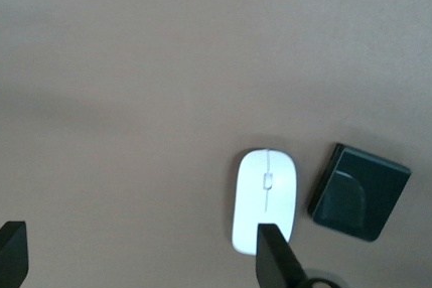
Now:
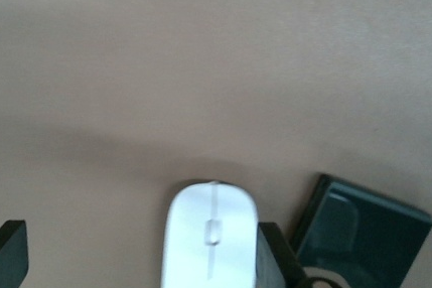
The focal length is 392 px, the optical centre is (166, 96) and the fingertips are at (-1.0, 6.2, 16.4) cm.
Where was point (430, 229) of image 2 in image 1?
[408, 178]
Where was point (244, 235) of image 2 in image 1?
[288, 183]
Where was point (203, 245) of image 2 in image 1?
[261, 189]
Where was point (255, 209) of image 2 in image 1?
[294, 167]
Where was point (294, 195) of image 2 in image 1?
[319, 158]
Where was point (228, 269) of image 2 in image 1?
[277, 204]
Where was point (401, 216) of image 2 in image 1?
[389, 169]
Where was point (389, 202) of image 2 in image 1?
[382, 161]
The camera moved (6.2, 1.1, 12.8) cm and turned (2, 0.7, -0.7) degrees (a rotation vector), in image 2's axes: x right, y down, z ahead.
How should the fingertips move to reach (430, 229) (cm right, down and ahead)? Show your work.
In image 1: (408, 178)
Lens distortion: small
Without the rotation = (408, 178) rotated by (-2, -0.7, 0.7) degrees = (402, 195)
Parallax in y = 195 − 229 = -34 px
Pixels from centre = 195 − 96 = 99 px
Depth = (focal length × move down − pixels from centre × move ahead) ÷ parallax = (392 × 1.1 − 99 × 12.8) ÷ (-34) = (431.2 − 1267.2) ÷ (-34) = -836 ÷ (-34) = 24.6 cm
Right of the camera ≈ 16.8 cm
Down from the camera ≈ 8.4 cm
Offset = (right, down, depth) − fingertips = (16.8, 8.4, 24.6) − (-1.0, 6.2, 16.4) = (17.8, 2.2, 8.2) cm
Would the fingertips close on that exact spot? no
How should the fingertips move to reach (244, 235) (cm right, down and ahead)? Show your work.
In image 1: (288, 183)
Lens distortion: small
Without the rotation = (288, 183) rotated by (-2, -0.7, 0.7) degrees = (283, 199)
Parallax in x = 283 − 244 = 39 px
Pixels from centre = 283 − 166 = 117 px
Depth = (focal length × move right − pixels from centre × move ahead) ÷ parallax = (392 × 6.2 − 117 × 12.8) ÷ 39 = (2430.4 − 1497.6) ÷ 39 = 932.8 ÷ 39 = 23.9 cm
Right of the camera = (x − centre x) × depth ÷ focal length = (244 − 166) × 23.9 ÷ 392 = 4.8 cm
Down from the camera = (y − centre y) × depth ÷ focal length = (235 − 96) × 23.9 ÷ 392 = 8.5 cm
Offset = (right, down, depth) − fingertips = (4.8, 8.5, 23.9) − (-1.0, 6.2, 16.4) = (5.8, 2.3, 7.5) cm
Would the fingertips close on that exact spot? no
